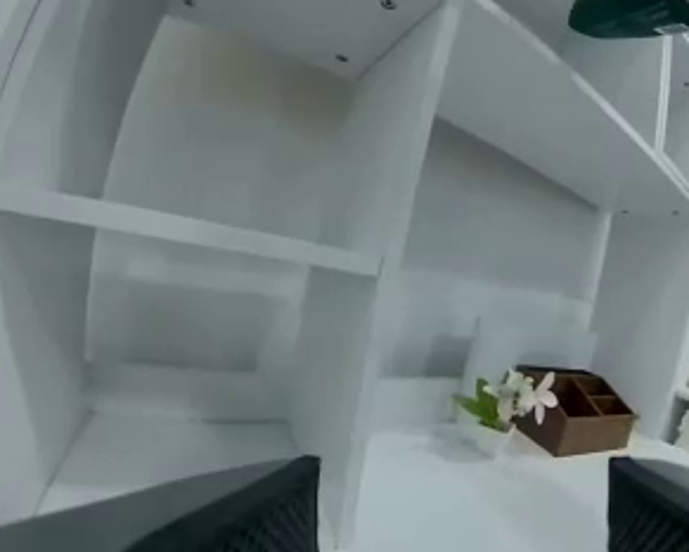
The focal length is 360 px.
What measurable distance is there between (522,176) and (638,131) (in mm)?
246

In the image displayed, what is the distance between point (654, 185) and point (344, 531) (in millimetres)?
708

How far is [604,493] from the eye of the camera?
34.9cm

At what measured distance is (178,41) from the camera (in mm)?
453

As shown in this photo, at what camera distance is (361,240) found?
0.308m

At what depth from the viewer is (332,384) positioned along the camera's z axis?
32.4cm

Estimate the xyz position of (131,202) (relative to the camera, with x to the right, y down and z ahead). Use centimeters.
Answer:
(-28.4, -9.5, 47.0)

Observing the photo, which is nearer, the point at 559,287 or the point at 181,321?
the point at 181,321

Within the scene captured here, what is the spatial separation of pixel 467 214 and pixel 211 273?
1.404 ft

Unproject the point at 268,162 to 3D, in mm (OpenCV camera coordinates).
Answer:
(-110, -158, 513)

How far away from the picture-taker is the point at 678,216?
54.7 cm

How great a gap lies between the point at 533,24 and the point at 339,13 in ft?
1.633

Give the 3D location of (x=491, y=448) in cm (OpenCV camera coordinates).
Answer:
(20.4, 26.0, 46.2)

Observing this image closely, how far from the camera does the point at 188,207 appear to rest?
19.35 inches

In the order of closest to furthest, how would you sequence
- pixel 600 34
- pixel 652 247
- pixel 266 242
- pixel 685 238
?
pixel 266 242
pixel 600 34
pixel 685 238
pixel 652 247

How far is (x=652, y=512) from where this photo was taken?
43mm

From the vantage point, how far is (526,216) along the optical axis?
0.652m

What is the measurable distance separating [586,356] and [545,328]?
0.187m

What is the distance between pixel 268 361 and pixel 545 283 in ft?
1.892

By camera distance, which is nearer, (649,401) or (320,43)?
(320,43)

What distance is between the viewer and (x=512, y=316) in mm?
669

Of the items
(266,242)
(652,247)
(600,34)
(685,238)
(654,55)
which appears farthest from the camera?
(652,247)

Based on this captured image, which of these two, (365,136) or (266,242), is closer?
(266,242)
